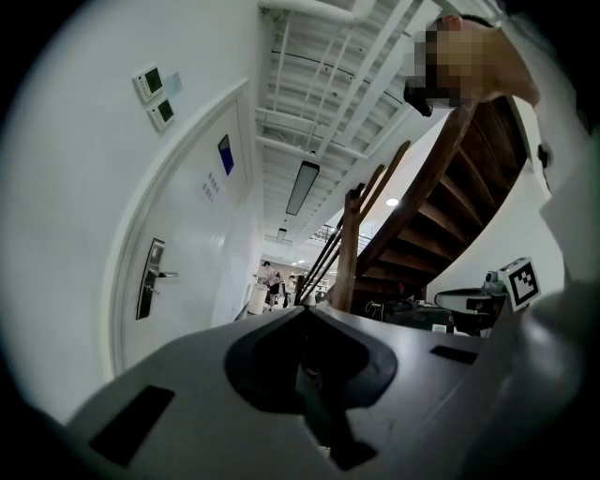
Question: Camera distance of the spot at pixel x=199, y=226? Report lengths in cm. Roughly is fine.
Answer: 72

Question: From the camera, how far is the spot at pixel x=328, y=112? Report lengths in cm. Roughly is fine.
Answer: 98

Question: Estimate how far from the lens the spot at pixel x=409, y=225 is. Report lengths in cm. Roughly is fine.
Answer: 108

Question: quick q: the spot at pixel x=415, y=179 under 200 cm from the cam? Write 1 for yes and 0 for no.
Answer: 1

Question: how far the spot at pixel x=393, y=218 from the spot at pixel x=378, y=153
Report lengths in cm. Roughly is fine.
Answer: 62

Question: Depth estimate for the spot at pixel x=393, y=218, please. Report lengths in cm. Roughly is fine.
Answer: 104

